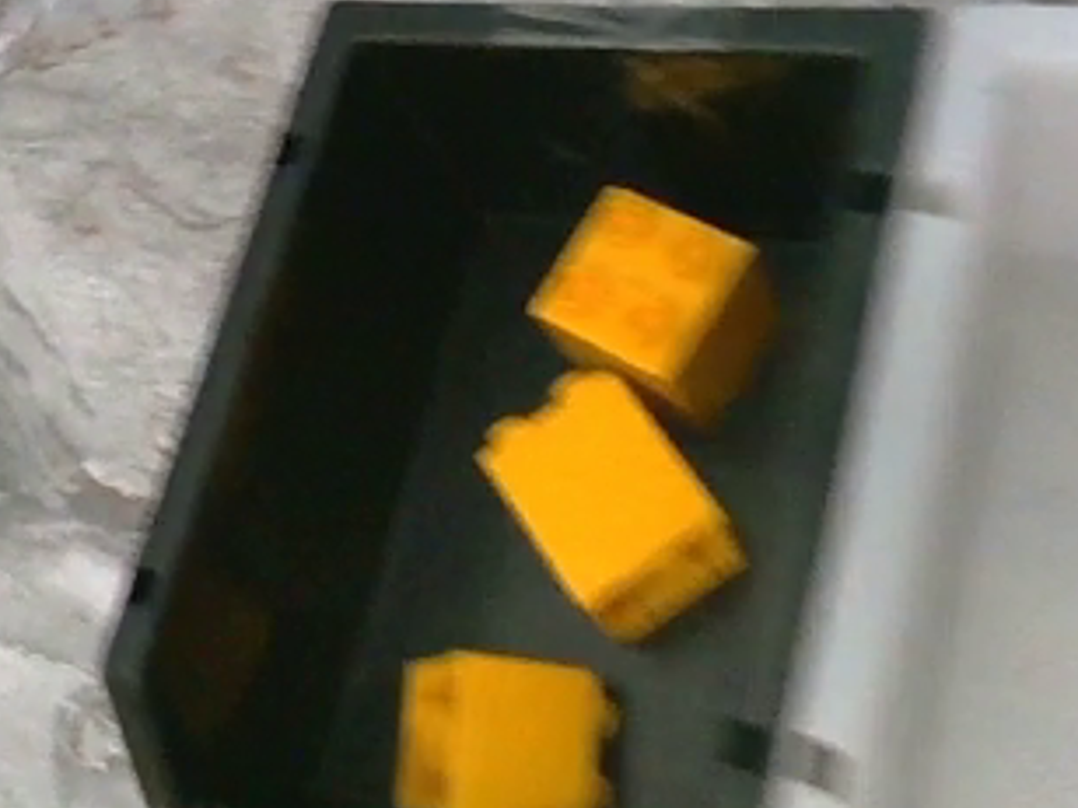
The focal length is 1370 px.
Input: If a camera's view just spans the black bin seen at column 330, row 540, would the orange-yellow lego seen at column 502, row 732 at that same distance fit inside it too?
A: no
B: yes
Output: B
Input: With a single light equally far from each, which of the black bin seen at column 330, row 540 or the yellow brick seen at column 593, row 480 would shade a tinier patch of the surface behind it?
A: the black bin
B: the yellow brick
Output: B
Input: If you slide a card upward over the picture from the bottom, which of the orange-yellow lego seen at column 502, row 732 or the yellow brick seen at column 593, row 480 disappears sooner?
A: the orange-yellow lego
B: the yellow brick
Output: A
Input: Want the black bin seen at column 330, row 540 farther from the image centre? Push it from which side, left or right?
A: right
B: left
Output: A
